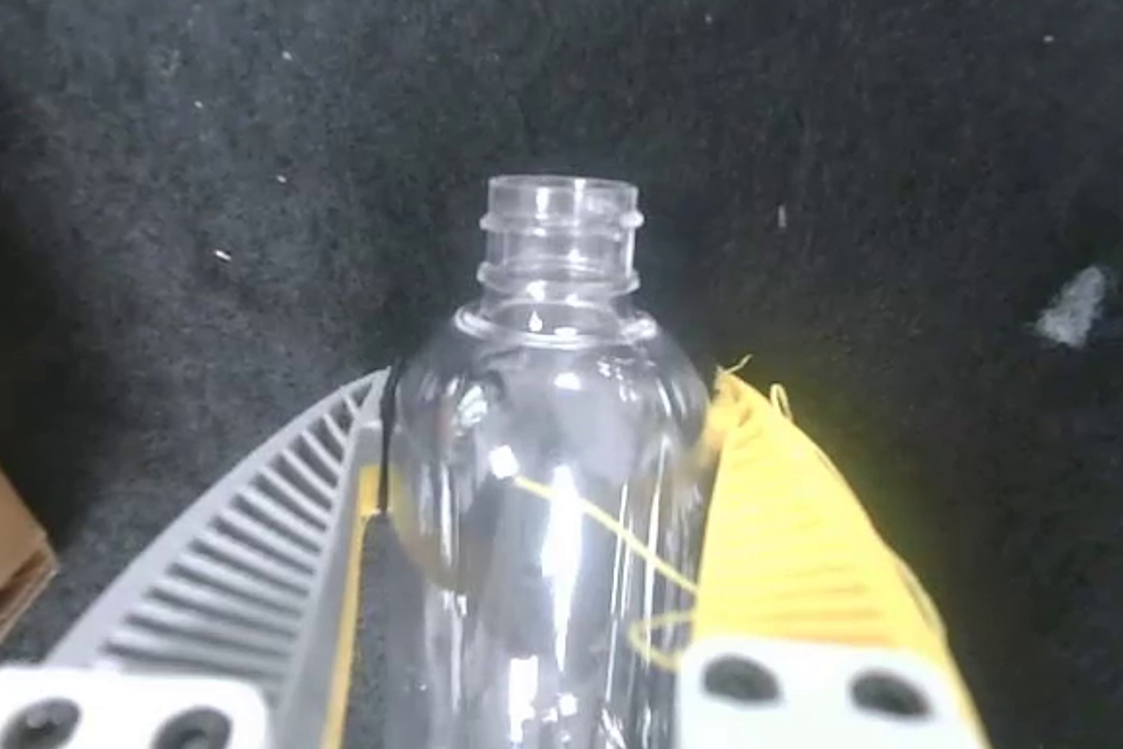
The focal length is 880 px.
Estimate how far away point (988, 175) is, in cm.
12.6
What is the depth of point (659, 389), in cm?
10.6
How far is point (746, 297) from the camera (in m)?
0.131
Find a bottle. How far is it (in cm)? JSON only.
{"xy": [545, 434], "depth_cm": 10.2}
